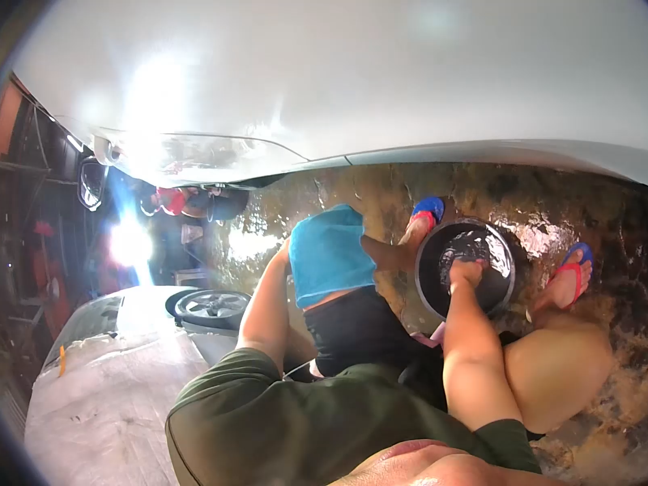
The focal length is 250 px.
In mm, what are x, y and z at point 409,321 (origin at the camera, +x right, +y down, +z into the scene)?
(318, 297, 867)

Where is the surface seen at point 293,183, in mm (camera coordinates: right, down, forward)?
(-188, -355, 1461)

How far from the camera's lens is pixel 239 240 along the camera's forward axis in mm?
2084

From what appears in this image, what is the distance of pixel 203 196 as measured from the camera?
211.2 cm

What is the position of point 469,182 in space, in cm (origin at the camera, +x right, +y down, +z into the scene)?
(46.5, -20.0, 69.1)

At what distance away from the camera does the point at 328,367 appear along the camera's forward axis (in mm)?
513

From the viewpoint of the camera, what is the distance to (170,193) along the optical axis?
6.383 feet

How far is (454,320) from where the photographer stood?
386 mm

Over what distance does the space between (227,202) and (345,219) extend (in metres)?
1.775

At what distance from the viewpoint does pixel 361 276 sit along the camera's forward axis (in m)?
0.523

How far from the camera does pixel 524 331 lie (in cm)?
54.0

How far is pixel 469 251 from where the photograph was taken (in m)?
0.622

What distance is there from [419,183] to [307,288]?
59.2 centimetres

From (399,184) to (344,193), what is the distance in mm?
294

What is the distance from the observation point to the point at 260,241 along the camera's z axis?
177.4 cm

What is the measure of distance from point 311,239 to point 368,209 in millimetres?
573

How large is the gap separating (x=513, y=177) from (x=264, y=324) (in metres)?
0.779

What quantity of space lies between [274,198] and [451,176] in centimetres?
119.4
